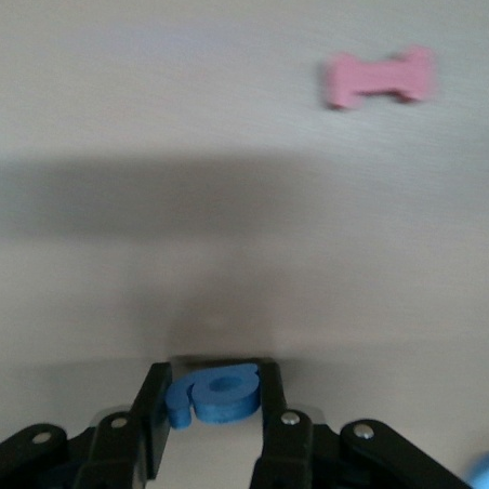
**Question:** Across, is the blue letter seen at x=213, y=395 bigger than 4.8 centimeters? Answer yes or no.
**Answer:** no

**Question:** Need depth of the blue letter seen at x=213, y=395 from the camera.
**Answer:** 13.3 centimeters

